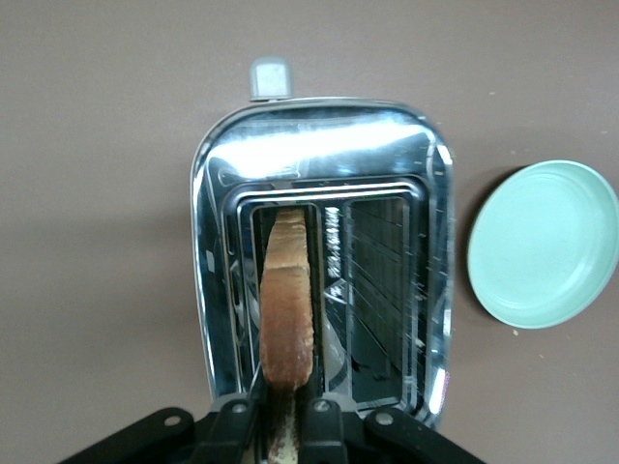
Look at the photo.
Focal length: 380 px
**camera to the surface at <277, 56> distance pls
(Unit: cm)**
35.8 cm.

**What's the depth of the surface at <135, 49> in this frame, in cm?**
33.5 cm.

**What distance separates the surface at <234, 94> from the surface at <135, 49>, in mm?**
93 mm.

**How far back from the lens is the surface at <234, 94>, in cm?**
35.7 cm.

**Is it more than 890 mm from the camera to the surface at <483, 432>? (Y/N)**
N.

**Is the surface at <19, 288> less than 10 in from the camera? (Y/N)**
N.

